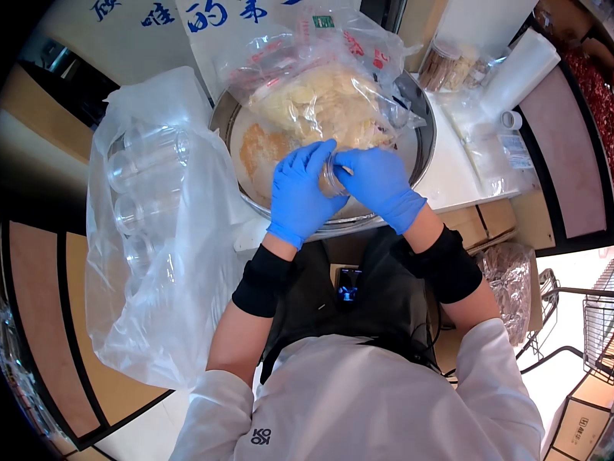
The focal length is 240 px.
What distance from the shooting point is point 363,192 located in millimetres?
299

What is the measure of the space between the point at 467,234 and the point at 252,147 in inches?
21.94

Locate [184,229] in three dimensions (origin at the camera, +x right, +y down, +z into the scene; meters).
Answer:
(-0.171, -0.001, 0.296)

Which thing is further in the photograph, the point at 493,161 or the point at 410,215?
the point at 493,161

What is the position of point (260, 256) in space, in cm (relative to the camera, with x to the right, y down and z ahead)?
(-6.6, 3.7, 32.4)

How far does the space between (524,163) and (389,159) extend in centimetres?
51.5

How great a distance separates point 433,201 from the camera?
432 millimetres

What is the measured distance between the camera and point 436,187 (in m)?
0.444

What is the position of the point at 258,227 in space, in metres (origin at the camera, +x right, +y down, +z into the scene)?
(-0.096, -0.006, 0.456)

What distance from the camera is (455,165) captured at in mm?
449

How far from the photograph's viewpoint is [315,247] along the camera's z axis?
61.5cm

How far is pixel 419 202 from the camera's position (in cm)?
27.6

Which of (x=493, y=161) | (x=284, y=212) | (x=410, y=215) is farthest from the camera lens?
(x=493, y=161)

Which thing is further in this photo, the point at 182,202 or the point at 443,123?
the point at 443,123

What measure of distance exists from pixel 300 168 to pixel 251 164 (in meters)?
0.215

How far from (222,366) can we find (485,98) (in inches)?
34.03

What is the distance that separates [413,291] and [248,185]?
1.393 ft

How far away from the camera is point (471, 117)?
457 mm

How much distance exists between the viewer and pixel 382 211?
11.47 inches

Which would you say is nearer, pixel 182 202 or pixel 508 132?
pixel 182 202

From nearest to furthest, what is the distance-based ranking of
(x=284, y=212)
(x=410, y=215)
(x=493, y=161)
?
(x=410, y=215) < (x=284, y=212) < (x=493, y=161)

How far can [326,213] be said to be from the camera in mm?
334

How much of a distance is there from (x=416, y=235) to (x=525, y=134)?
0.559m
